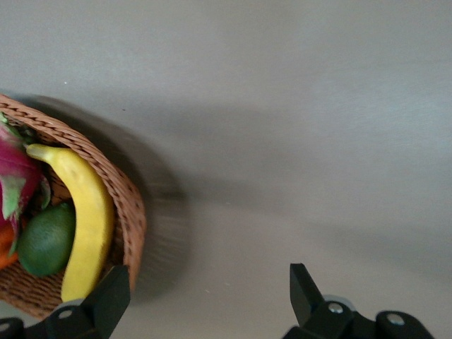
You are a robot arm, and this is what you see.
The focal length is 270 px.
Query: Which way should the banana at (94, 212) be pushed to move it toward the middle of the photo, right or left?
Result: right
Query: If you push the basket at (33, 294) toward the centre of the photo, on which side of it are you, left or right?
Result: left
